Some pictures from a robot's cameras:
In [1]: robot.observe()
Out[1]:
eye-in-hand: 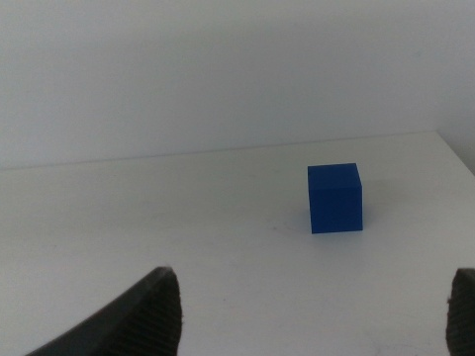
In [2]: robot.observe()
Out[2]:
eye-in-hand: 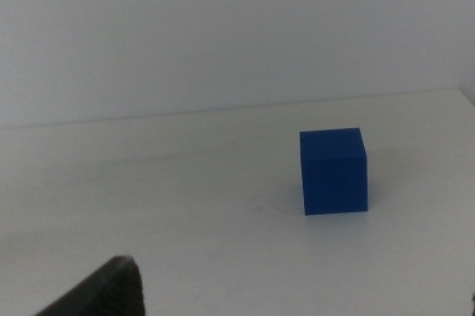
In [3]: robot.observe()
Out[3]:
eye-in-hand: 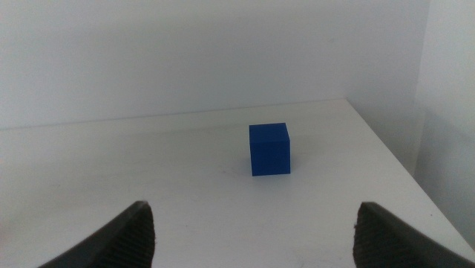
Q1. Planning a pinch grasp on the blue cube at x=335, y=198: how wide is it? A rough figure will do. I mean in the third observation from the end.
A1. roughly 5 cm

